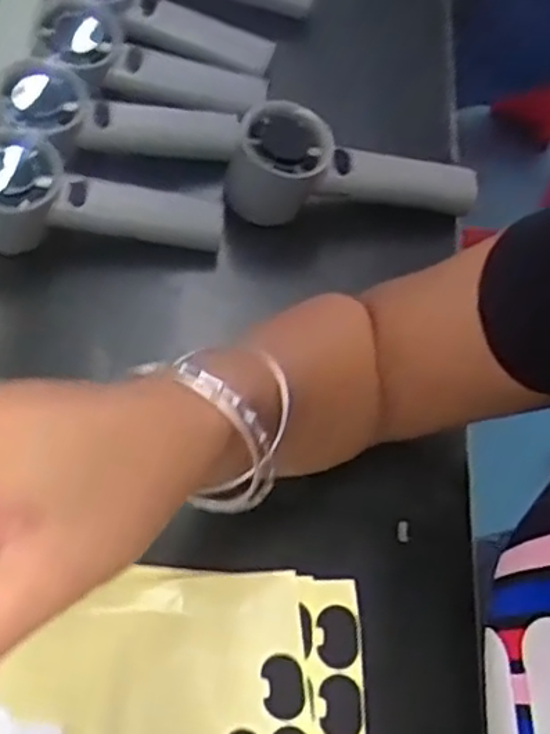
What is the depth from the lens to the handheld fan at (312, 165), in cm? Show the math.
Edge pixels: (238, 131), (472, 209)
Real span parallel to the image plane ≈ 15.6 cm
Span in the image = √((472 − 238)² + (209 − 131)²) = 247 px
Focal length ≈ 830 px
Depth = focal length × real span ÷ span in the image = 830 × 15.6 ÷ 247 = 52.4 cm
